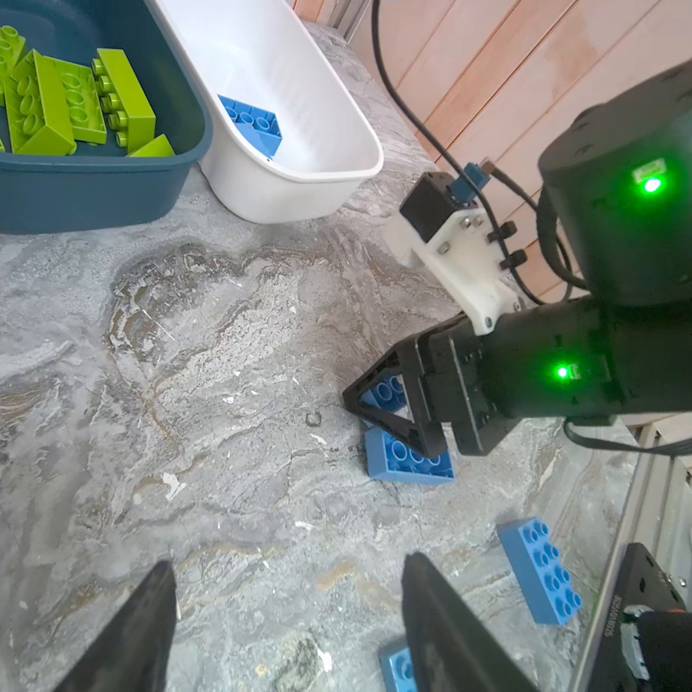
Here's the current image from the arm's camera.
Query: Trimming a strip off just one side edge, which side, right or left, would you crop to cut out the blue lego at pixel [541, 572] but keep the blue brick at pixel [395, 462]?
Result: right
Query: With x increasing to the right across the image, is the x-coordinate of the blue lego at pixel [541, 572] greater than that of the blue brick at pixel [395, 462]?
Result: yes
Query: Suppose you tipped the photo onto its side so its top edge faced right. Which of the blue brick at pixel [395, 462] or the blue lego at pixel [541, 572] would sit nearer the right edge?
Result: the blue brick
